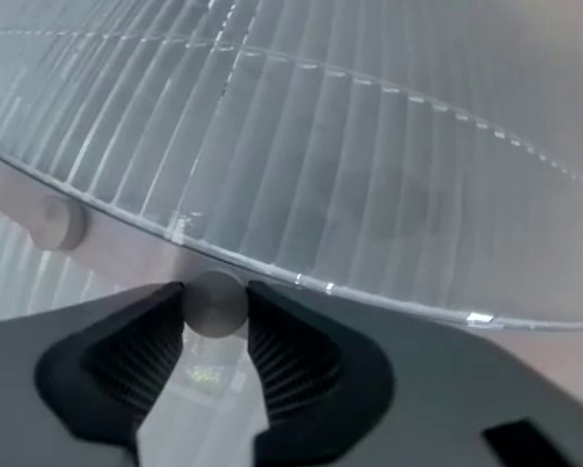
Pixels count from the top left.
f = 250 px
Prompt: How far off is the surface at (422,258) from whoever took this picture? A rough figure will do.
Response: 18 cm.

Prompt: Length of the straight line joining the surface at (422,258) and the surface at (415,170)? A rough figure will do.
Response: 6 cm.

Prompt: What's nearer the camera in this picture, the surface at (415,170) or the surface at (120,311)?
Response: The surface at (120,311).

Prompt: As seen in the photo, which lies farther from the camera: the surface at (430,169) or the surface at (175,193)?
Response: The surface at (430,169).

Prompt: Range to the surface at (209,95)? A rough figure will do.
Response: 16 cm.

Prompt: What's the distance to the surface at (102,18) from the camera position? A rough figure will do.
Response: 14 cm.

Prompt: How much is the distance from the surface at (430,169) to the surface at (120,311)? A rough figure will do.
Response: 21 cm.

